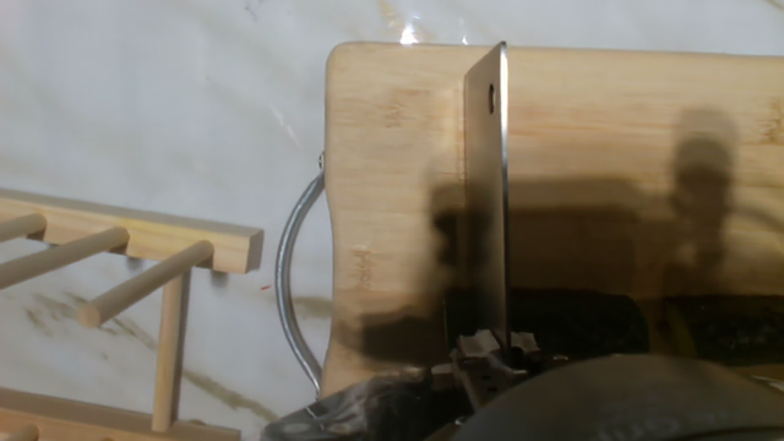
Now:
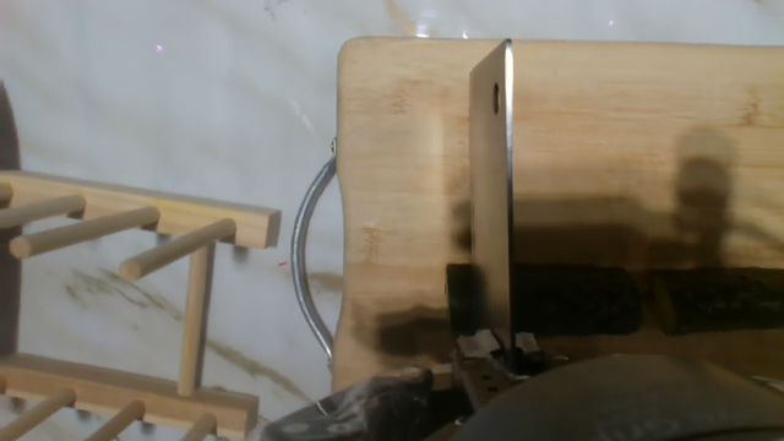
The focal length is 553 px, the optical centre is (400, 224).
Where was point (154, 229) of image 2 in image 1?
[124, 252]
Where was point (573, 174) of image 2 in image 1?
[583, 193]
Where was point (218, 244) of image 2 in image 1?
[194, 269]
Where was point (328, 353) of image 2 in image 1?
[316, 385]
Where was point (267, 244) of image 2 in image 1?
[248, 268]
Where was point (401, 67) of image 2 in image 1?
[395, 76]
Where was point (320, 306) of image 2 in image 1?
[306, 333]
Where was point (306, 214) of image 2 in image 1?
[291, 235]
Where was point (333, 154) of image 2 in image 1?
[321, 170]
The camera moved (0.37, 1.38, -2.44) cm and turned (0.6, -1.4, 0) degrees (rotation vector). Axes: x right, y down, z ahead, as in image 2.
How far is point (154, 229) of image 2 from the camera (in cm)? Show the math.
Same point in image 1: (124, 252)
Lens distortion: small
With the camera's turn undone = (124, 252) rotated by (-0.6, 1.4, 0) degrees = (141, 257)
Disparity in y = 257 - 229 = 28 px
Pixels from centre = 257 - 224 = 33 px
Depth = (focal length * move down - pixels from centre * move ahead) / disparity = (553 * 1.38 - 33 * (-2.44)) / 28 = (763.14 - (-80.52)) / 28 = 843.66 / 28 = 30.1 cm
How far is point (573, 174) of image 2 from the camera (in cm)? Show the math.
Same point in image 1: (583, 193)
Lens distortion: small
With the camera's turn undone = (583, 193) rotated by (-0.6, 1.4, 0) degrees = (598, 199)
Disparity in x = 598 - 573 = 25 px
Pixels from centre = 598 - 400 = 198 px
Depth = (focal length * move right - pixels from centre * move ahead) / disparity = (553 * 0.37 - 198 * (-2.44)) / 25 = (204.61 - (-483.12)) / 25 = 687.73 / 25 = 27.5 cm
